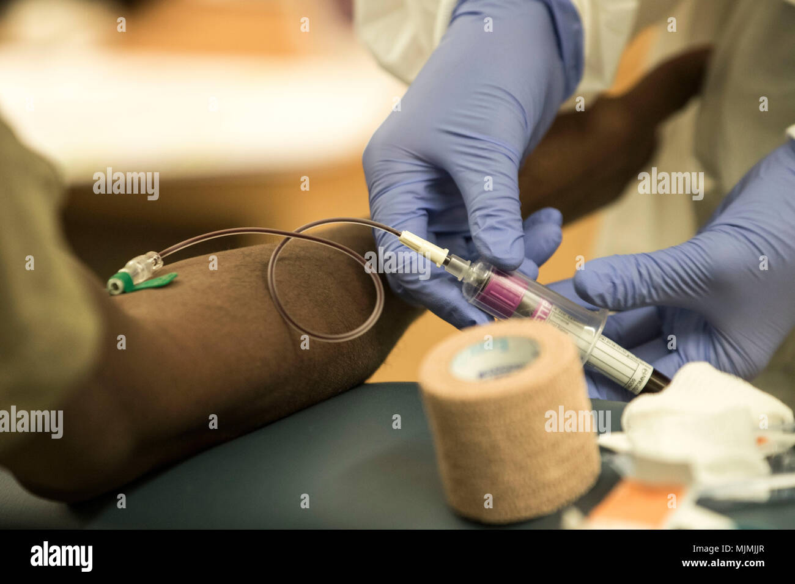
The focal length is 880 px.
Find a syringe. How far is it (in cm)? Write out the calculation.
Location: (548, 310)
Edge pixels: (402, 234), (667, 383)
Apparent size = √((667 - 402)² + (383 - 234)²) = 304 px
Physical size ≈ 15.4 cm
Depth = focal length × physical size / apparent size = 880 × 15.4 / 304 = 44.6 cm
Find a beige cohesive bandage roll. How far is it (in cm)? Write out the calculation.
Location: (510, 420)
Edge pixels: (490, 325), (531, 517)
Apparent size = √((531 - 490)² + (517 - 325)²) = 196 px
Physical size ≈ 7.5 cm
Depth = focal length × physical size / apparent size = 880 × 7.5 / 196 = 33.7 cm
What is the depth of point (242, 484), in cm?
38.0
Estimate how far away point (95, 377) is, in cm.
35.0
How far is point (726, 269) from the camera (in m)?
0.451
